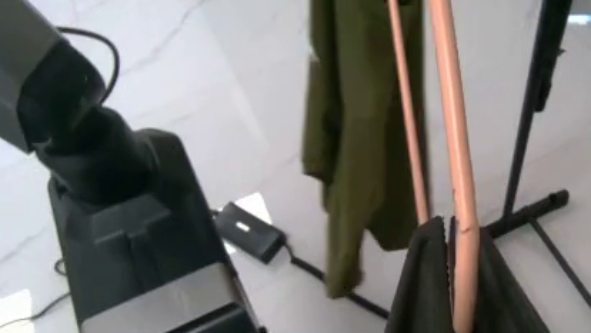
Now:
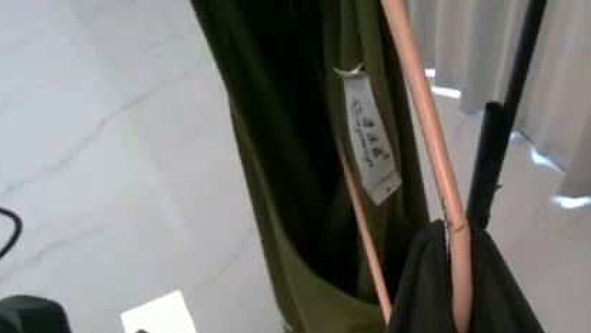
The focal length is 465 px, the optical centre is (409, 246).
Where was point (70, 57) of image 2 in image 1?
out of view
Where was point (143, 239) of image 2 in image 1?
[228, 125]
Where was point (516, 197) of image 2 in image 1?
[586, 85]
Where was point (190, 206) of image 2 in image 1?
[267, 95]
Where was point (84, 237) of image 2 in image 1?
[178, 124]
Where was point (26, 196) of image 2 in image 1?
[126, 87]
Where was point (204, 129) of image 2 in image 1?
[276, 20]
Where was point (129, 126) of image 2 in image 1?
[207, 19]
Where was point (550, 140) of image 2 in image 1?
out of view
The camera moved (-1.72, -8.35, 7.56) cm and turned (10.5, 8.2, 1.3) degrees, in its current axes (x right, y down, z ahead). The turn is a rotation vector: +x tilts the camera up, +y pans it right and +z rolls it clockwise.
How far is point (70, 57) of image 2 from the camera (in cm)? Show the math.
Same point in image 1: out of view, so can't triangulate
Estimated depth ≈ 182.7 cm
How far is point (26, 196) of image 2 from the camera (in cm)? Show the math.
Same point in image 1: (126, 87)
Lens distortion: too large to triangulate
Estimated depth ≈ 139.3 cm
